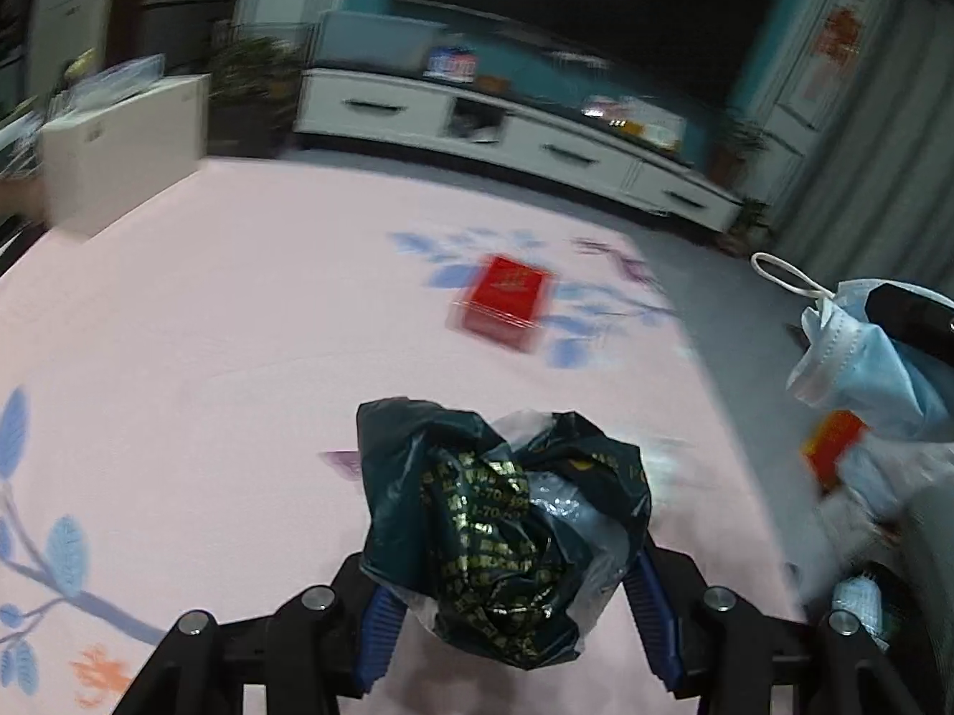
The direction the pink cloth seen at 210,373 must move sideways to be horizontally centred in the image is right.
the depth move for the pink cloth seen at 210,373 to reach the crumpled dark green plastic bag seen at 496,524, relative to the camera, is closer
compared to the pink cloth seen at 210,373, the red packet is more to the right in this shot.
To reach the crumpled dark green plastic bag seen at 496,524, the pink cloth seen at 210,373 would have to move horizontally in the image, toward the right.
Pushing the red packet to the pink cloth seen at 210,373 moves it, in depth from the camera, closer
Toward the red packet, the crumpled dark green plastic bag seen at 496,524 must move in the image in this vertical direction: up.
